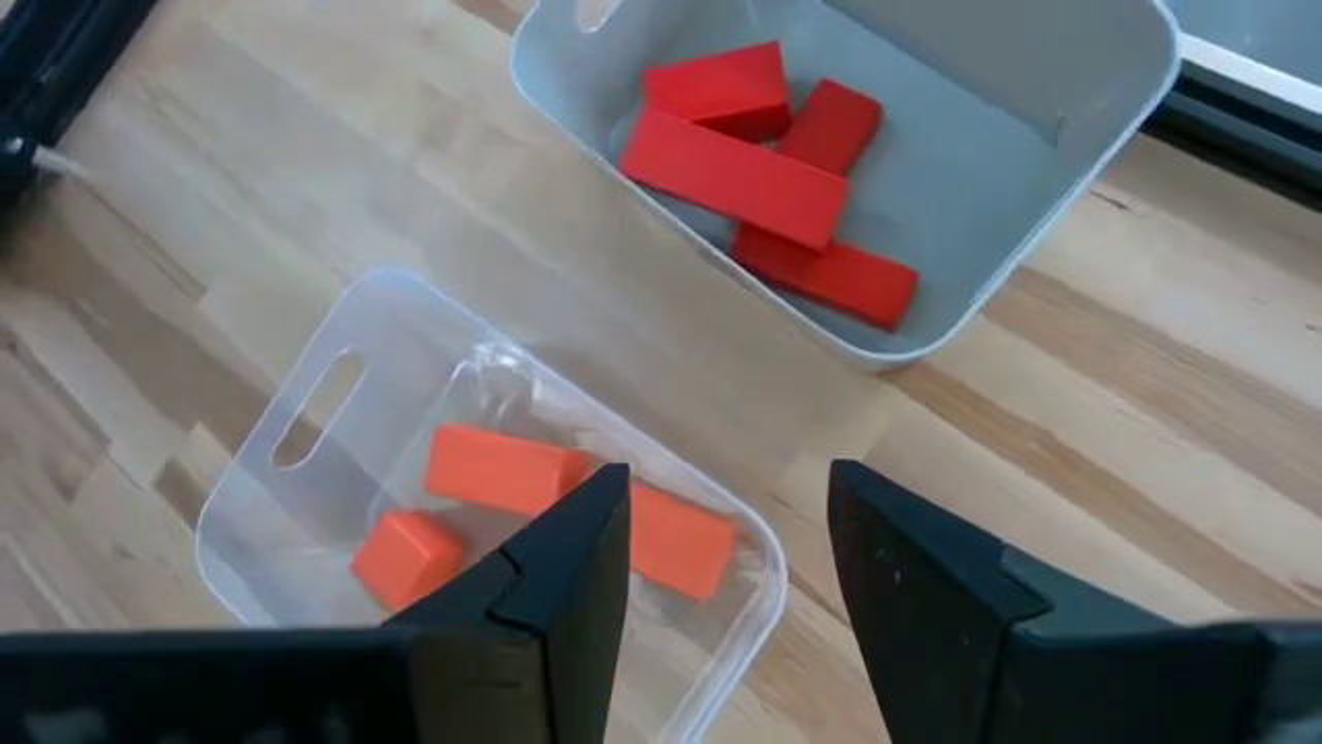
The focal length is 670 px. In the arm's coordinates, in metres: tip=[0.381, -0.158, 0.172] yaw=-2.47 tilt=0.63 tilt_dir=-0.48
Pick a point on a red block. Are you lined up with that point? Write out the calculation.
Red block: pixel (852, 280)
Spot straight below the gripper: (822, 506)
Error right in the image ≈ 0.017 m
Error up in the image ≈ 0.091 m
Image right, in the arm's axes = (cos(yaw), sin(yaw)) = (cos(-2.47), sin(-2.47)) = (-0.783, -0.622)
Image up, in the arm's axes = (-sin(yaw), cos(yaw)) = (0.622, -0.783)
Move = error right × image right + error up × image up = 0.017 × (-0.783, -0.622) + 0.091 × (0.622, -0.783) = (0.043, -0.082) m
Goal = tip + move = (0.381, -0.158) + (0.043, -0.082) = (0.424, -0.240) m
Distance to move = √(0.043² + (-0.082)²) = 0.093 m
Lined up (within 0.02 m)? 0.093 ≥ 0.02, so no
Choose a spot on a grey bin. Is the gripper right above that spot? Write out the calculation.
Grey bin: pixel (1021, 83)
Spot straight below the gripper: (822, 506)
Error right in the image ≈ 0.088 m
Error up in the image ≈ 0.168 m
Image right, in the arm's axes = (cos(yaw), sin(yaw)) = (cos(-2.47), sin(-2.47)) = (-0.783, -0.622)
Image up, in the arm's axes = (-sin(yaw), cos(yaw)) = (0.622, -0.783)
Move = error right × image right + error up × image up = 0.088 × (-0.783, -0.622) + 0.168 × (0.622, -0.783) = (0.036, -0.186) m
Goal = tip + move = (0.381, -0.158) + (0.036, -0.186) = (0.417, -0.344) m
Distance to move = √(0.036² + (-0.186)²) = 0.189 m
Lined up (within 0.02 m)? 0.189 ≥ 0.02, so no
